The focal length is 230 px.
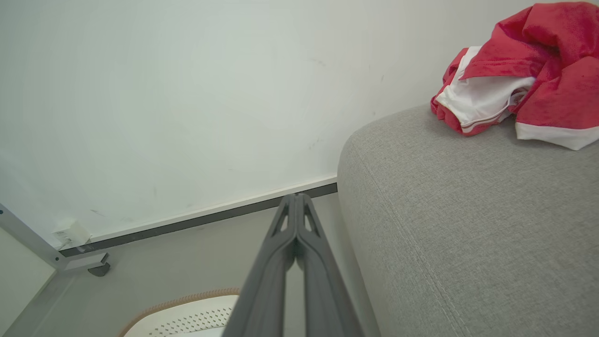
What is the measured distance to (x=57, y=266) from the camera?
29.49 inches

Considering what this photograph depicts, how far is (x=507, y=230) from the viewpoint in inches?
7.36

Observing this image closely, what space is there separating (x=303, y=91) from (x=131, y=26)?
440mm

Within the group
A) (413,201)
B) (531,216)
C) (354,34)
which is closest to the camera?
(531,216)

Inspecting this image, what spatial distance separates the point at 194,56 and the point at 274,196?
475mm

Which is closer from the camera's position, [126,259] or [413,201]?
[413,201]

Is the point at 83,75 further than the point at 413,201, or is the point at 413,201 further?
the point at 83,75

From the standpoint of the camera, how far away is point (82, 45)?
0.53 meters

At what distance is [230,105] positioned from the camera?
639 mm

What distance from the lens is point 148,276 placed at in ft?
2.44

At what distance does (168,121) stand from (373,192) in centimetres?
61.8

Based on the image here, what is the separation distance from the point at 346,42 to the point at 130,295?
969 mm

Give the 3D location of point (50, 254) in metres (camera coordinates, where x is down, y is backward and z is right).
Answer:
(0.231, -0.733, -0.845)

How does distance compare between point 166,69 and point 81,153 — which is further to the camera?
point 81,153

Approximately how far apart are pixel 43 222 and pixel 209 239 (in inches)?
26.40

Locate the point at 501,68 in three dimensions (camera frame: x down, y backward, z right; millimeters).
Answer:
(-128, -235, 220)

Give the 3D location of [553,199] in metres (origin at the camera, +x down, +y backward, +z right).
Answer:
(0.011, -0.185, 0.220)

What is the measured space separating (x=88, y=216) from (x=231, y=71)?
2.554 ft

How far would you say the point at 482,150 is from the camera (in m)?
0.26

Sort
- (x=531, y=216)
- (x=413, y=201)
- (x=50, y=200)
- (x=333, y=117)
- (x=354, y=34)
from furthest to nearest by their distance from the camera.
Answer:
(x=50, y=200) > (x=333, y=117) > (x=354, y=34) > (x=413, y=201) > (x=531, y=216)

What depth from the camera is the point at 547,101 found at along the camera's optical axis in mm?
211

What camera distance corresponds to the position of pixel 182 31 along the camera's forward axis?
0.53 metres

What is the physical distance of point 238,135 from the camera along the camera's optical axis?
2.264 feet
